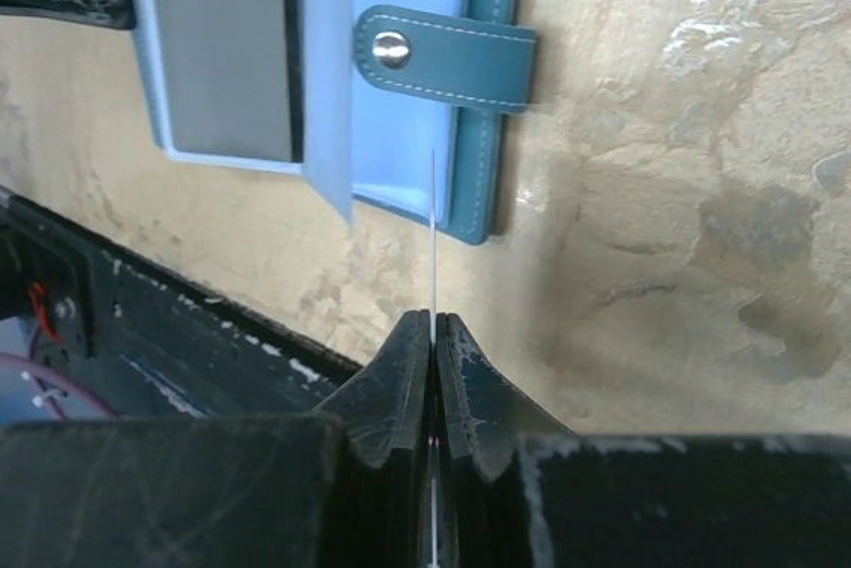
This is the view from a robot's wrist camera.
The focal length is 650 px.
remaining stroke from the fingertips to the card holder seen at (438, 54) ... 5.8 centimeters
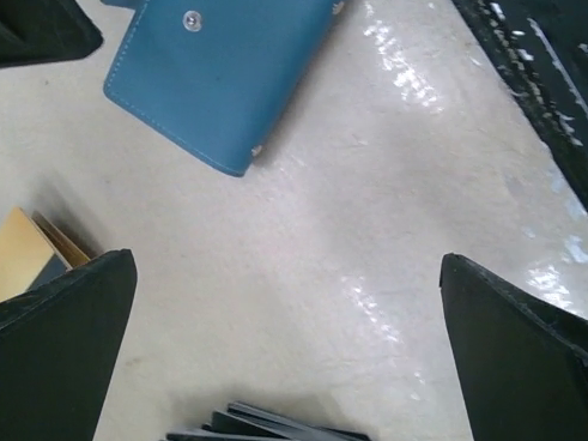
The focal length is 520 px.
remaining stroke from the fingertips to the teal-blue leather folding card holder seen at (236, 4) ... 11.9 centimeters
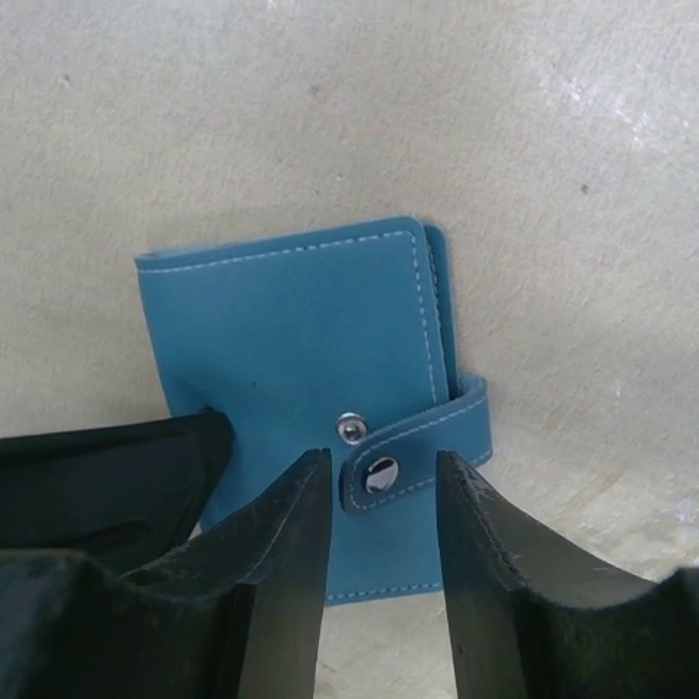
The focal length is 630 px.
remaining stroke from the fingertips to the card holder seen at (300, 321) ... 3.4 centimeters
